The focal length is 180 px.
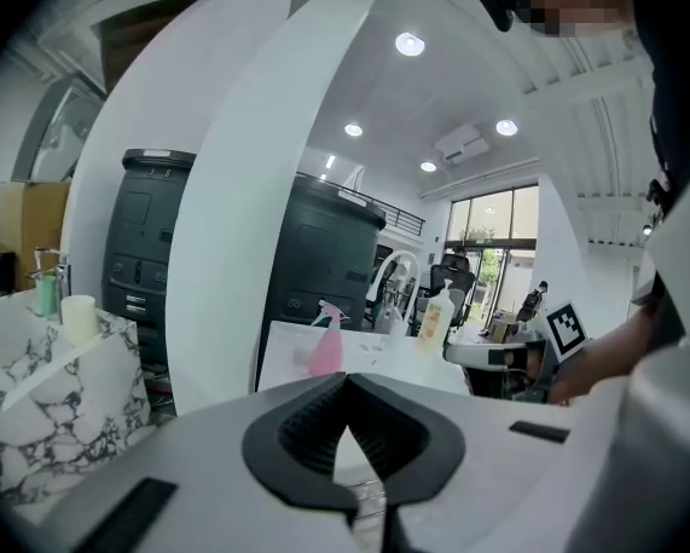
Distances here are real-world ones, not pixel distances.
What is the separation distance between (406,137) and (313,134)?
265.0cm

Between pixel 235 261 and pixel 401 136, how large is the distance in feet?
19.337

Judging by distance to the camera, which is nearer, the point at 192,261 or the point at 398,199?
the point at 192,261

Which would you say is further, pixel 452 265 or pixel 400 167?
pixel 400 167

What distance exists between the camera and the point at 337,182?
5572 millimetres

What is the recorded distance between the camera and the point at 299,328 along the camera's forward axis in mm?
583

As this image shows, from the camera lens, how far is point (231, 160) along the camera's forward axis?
0.307 metres

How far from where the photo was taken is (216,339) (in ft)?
1.139

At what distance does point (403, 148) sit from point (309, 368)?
6.256m

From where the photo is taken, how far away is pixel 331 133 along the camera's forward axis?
4.527 meters

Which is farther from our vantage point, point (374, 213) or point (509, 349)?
point (374, 213)

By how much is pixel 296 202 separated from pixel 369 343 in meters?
0.592

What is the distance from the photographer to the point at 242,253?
0.344 metres

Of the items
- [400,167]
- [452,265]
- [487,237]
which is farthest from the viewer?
[400,167]

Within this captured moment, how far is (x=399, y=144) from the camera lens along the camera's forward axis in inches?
183.61

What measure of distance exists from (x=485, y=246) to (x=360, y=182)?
4.322 metres

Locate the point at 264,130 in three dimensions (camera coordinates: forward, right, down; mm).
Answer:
(315, -172, -315)

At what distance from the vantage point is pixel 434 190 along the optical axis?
18.885 feet

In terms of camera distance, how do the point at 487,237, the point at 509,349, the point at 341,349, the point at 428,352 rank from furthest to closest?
the point at 487,237 > the point at 428,352 > the point at 341,349 > the point at 509,349

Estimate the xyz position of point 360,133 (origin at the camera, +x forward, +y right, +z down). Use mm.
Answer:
(4438, 431, -4040)

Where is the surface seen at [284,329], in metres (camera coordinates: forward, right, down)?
(0.552, -0.194, 0.169)

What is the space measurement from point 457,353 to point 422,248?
700.5cm

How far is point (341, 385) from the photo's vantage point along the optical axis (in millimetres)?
93
